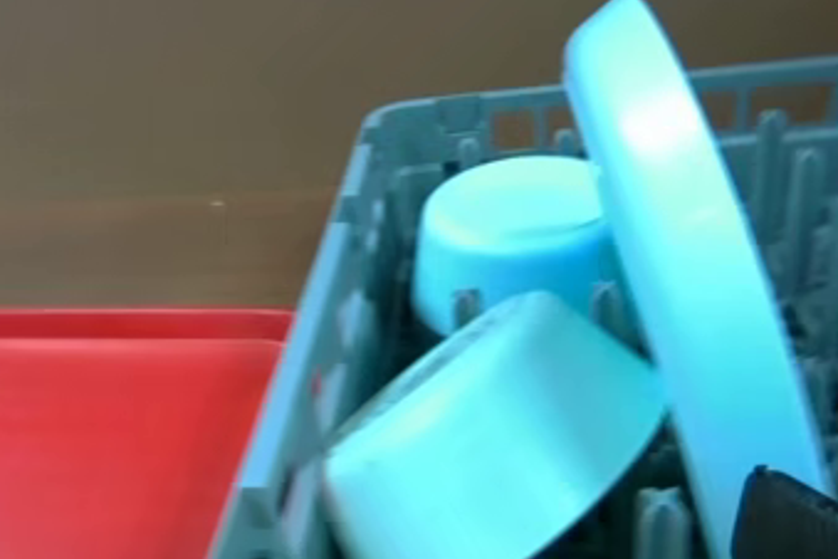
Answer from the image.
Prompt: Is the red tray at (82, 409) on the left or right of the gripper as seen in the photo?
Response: Left

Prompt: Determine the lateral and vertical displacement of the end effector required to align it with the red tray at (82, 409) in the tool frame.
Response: Left: 14.7 cm, down: 20.2 cm

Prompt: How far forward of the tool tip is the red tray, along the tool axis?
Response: Approximately 27.4 cm

